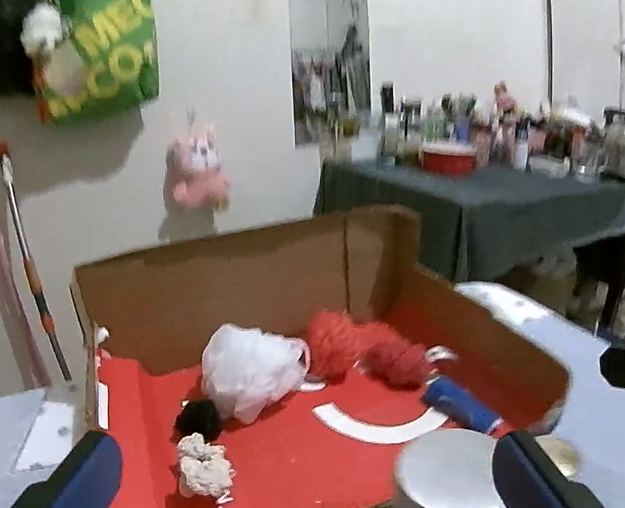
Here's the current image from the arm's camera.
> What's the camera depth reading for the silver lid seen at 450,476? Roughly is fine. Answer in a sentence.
Looking through the camera, the silver lid seen at 450,476 is about 17 cm away.
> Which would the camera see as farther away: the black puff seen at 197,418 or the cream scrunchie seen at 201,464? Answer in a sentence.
Of the two, the black puff seen at 197,418 and the cream scrunchie seen at 201,464, the farther is the black puff.
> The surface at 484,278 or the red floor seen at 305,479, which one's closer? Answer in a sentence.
Weighing the red floor seen at 305,479 against the surface at 484,278 for camera distance, the nearer is the red floor seen at 305,479.
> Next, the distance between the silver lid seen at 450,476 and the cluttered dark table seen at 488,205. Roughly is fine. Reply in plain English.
Straight-line distance, the silver lid seen at 450,476 to the cluttered dark table seen at 488,205: 90 cm.
